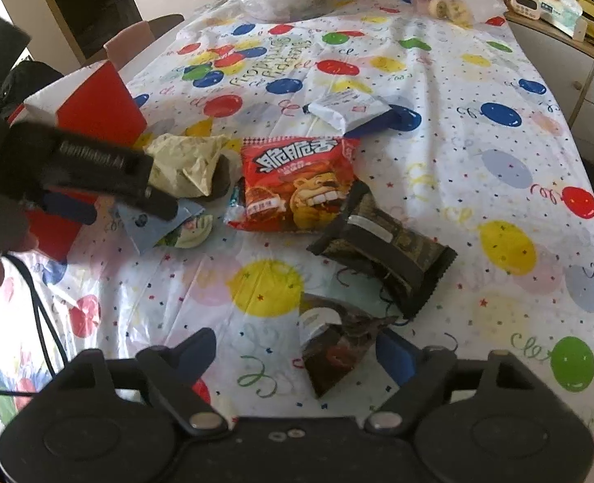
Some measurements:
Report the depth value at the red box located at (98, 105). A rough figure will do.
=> about 26 cm
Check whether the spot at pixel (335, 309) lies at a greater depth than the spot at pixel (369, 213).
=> nope
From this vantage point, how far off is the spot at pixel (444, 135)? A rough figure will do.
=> about 25 cm
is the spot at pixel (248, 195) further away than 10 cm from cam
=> yep
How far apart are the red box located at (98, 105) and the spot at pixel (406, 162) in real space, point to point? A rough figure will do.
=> about 32 cm
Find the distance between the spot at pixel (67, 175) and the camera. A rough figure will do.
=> about 11 cm
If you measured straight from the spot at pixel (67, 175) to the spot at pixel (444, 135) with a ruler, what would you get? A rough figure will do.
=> about 29 cm
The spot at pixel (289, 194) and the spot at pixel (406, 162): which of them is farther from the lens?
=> the spot at pixel (406, 162)
